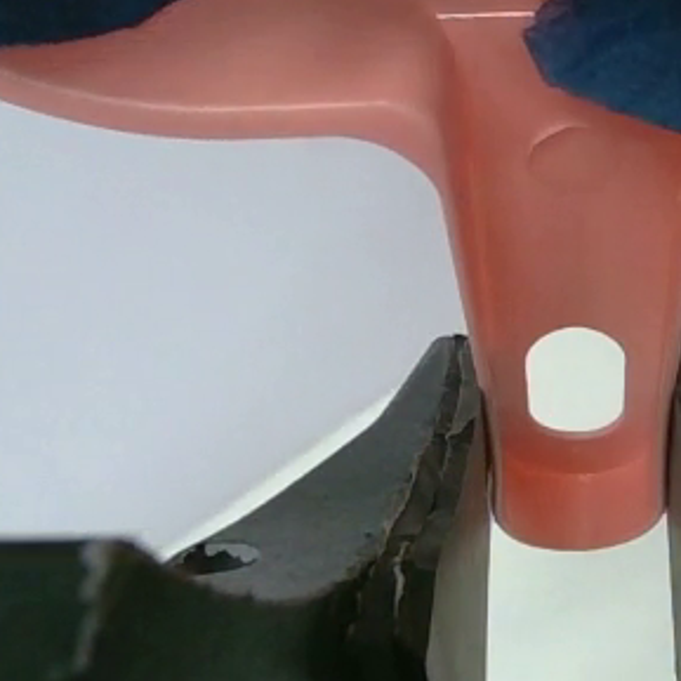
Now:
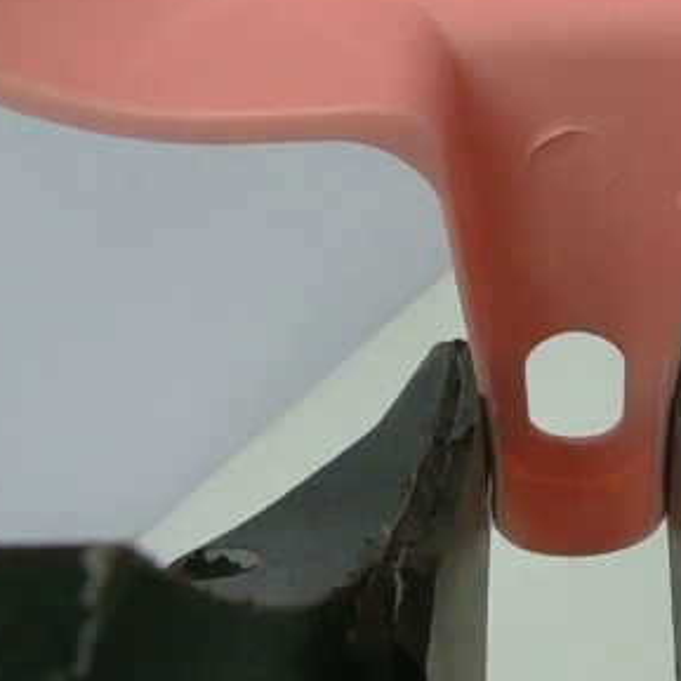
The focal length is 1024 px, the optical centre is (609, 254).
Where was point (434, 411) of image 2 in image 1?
on the gripper
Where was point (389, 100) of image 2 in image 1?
moved
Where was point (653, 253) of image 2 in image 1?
moved
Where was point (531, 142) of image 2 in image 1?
moved
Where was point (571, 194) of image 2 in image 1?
moved
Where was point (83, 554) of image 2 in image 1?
on the gripper
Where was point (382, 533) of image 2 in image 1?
on the gripper
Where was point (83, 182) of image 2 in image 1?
out of view
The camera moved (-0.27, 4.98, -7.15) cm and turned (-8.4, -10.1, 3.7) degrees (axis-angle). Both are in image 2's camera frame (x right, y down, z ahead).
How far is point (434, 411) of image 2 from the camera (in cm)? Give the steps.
In image 1: it moves with the camera, so can't triangulate
Estimated depth ~ 11.1 cm
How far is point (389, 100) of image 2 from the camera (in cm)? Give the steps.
In image 1: it moved, so can't triangulate
Estimated depth ~ 8.9 cm
